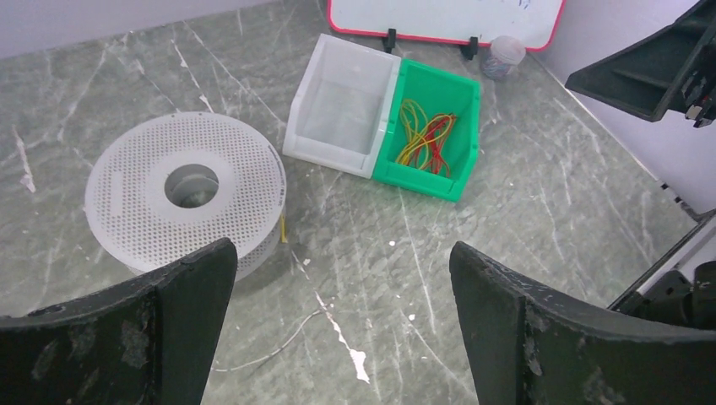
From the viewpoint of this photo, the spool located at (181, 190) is 412 mm away.
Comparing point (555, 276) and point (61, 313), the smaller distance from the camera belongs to point (61, 313).
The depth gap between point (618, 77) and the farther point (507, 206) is 255 mm.
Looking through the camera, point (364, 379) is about 395 mm away.
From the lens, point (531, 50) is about 676 mm away.
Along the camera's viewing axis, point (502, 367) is 96 mm out.
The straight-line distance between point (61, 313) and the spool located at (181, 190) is 364 mm.
